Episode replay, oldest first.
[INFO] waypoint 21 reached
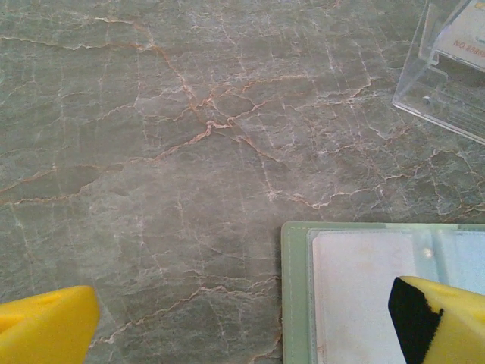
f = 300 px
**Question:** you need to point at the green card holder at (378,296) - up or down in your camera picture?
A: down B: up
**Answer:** A

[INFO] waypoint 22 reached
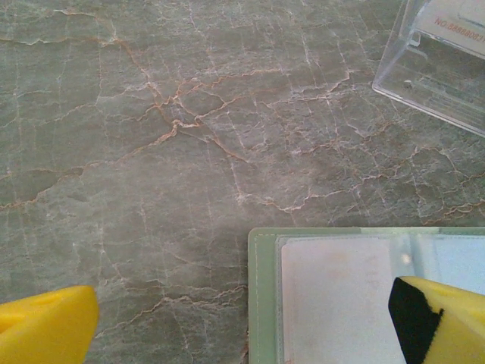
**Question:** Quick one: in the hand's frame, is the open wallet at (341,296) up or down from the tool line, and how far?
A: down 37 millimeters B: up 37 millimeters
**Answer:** A

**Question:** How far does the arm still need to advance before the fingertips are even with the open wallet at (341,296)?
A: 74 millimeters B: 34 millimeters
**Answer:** B

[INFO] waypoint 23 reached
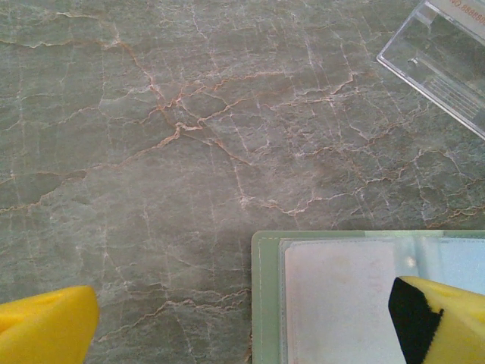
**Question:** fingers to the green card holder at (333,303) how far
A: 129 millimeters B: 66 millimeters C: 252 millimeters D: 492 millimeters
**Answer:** B

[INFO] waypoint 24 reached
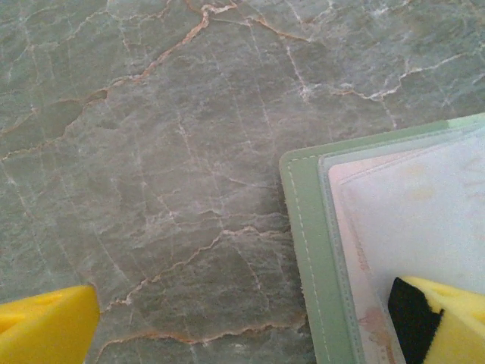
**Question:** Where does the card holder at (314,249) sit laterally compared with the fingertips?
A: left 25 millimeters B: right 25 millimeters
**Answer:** B

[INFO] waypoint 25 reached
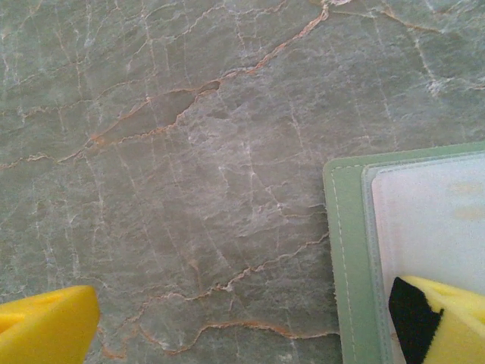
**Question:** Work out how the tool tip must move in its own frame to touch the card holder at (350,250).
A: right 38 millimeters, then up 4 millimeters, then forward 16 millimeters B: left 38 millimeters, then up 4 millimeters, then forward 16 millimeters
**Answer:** A

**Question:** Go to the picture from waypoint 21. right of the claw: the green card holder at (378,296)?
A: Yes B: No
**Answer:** A

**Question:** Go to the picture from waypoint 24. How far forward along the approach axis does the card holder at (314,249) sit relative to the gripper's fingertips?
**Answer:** 15 millimeters

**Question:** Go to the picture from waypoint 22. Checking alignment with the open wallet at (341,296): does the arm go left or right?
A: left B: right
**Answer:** B

